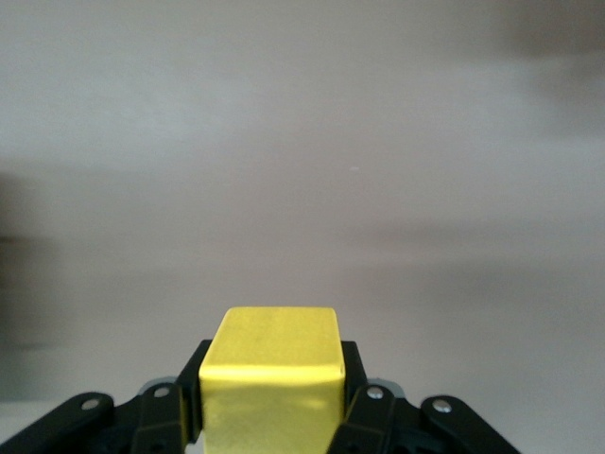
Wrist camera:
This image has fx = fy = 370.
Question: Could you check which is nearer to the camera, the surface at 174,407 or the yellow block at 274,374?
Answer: The surface at 174,407

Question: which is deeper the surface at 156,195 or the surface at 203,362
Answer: The surface at 156,195

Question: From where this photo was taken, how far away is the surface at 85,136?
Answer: ~48.8 cm

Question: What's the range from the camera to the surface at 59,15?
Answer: ~45.7 cm

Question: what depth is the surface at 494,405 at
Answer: ~55.7 cm

